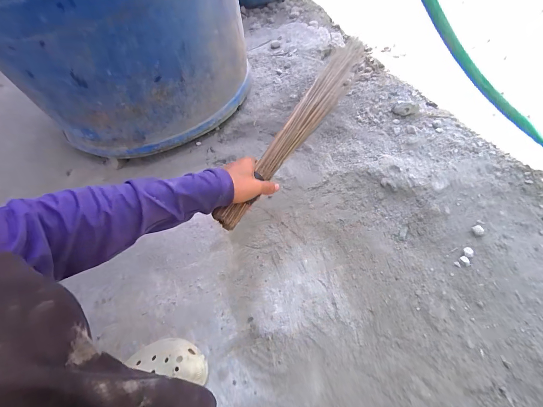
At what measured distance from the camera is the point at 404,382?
15.69 inches

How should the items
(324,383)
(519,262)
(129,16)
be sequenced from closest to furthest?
(324,383), (129,16), (519,262)

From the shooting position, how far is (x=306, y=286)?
481 mm

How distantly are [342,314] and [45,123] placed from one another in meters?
1.024

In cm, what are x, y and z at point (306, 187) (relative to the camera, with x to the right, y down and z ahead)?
(7.9, -3.6, 60.3)

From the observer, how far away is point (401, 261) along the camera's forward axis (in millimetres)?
516

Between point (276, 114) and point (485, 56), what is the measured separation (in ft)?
2.626

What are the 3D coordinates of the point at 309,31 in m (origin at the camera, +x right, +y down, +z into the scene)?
(0.149, -0.675, 1.057)

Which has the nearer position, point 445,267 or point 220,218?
point 220,218

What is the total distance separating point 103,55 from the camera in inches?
18.39

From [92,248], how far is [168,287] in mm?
208

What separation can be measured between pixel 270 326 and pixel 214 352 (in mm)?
99

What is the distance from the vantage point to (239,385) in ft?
1.326

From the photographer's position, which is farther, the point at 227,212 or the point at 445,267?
the point at 445,267

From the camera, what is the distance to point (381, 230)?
0.562m

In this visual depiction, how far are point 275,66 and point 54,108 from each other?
25.36 inches

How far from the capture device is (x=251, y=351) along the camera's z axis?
42.8cm

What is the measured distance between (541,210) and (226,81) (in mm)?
711

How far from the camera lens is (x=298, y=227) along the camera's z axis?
55.7 cm

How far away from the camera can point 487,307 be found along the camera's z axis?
1.470ft

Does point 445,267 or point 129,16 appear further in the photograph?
point 445,267

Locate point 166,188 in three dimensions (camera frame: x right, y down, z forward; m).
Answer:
(-0.137, -0.020, 0.351)

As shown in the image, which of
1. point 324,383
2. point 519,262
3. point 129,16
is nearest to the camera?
point 324,383
